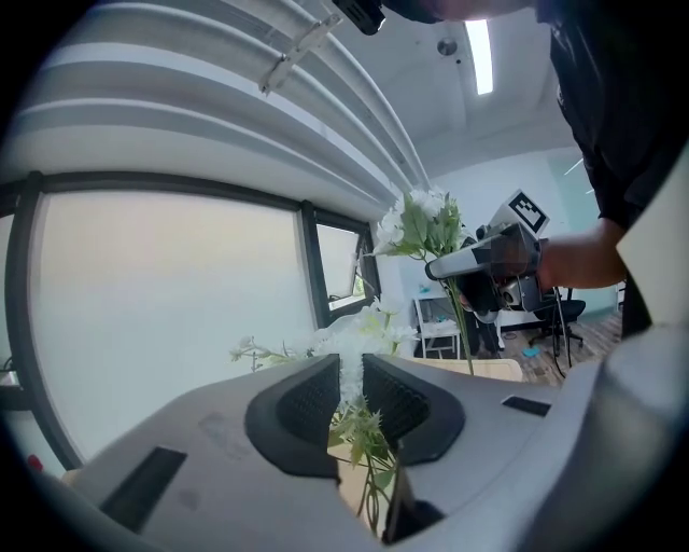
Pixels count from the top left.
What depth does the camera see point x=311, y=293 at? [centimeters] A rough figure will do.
113 centimeters or so.
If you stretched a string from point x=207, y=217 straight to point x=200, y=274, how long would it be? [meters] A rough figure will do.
I'd say 0.31 meters.
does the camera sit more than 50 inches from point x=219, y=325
No.
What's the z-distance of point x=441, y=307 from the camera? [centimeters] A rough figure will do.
I'd estimate 204 centimeters.
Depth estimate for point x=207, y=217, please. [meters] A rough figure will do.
Around 0.67 meters.
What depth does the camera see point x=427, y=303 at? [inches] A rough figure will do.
I'd estimate 83 inches.
